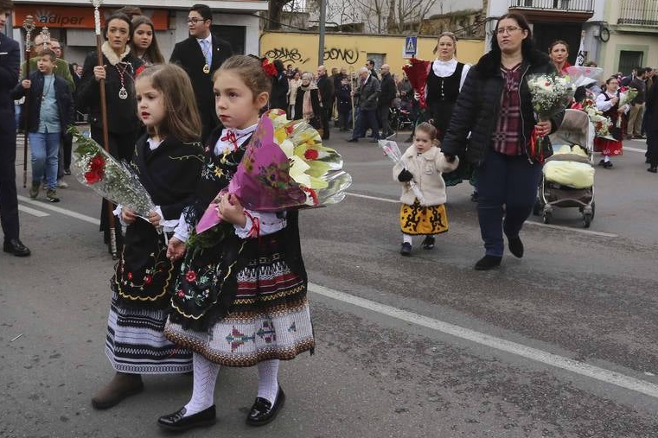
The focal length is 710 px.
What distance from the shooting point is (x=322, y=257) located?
19.6ft

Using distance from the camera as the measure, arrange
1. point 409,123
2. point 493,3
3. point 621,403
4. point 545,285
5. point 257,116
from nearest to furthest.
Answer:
point 257,116, point 621,403, point 545,285, point 409,123, point 493,3

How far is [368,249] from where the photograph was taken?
6365 millimetres

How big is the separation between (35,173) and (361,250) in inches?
174

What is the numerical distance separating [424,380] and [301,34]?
78.8 ft

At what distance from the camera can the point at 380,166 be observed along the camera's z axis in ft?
42.0

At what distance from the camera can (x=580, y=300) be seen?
516 cm

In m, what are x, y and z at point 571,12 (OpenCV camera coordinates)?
(9.67, -8.31, 29.14)

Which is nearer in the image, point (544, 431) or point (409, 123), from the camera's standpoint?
point (544, 431)

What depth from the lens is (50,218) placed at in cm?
718

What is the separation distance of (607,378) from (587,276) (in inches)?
83.2

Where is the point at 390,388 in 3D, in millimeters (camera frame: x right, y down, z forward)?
(293, 827, 3548)

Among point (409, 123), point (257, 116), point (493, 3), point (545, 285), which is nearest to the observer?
point (257, 116)

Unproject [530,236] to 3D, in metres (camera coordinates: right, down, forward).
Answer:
(1.96, 0.16, 7.20)

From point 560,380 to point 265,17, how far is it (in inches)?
1010

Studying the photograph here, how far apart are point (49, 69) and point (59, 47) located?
368 millimetres

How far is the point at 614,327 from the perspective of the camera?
182 inches

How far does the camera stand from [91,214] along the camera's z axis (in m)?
7.40

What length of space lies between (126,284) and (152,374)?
0.49 meters

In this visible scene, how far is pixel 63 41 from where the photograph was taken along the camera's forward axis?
76.5ft

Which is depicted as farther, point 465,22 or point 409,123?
point 465,22

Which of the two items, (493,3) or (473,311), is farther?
(493,3)

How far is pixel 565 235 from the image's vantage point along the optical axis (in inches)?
290
